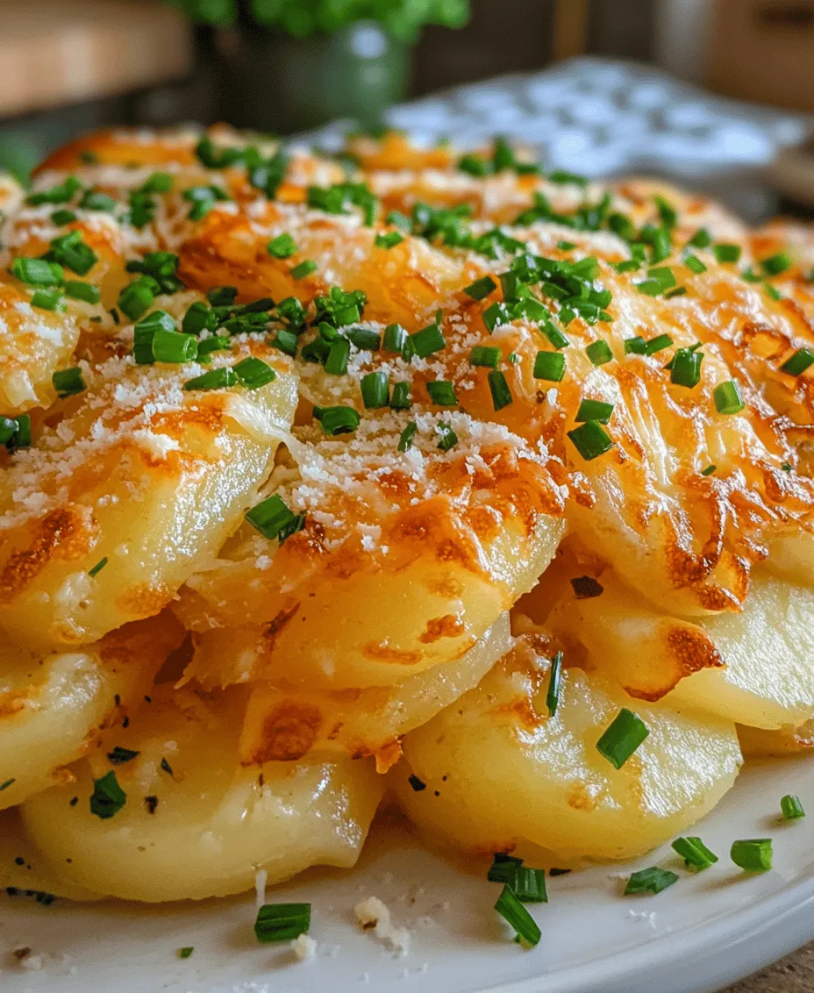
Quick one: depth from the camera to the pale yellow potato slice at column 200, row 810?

23.7 centimeters.

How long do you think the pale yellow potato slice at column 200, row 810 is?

5.1 centimeters.

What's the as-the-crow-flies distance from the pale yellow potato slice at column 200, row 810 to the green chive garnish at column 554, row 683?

5.5 centimeters.

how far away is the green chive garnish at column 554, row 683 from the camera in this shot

24.6 centimeters.

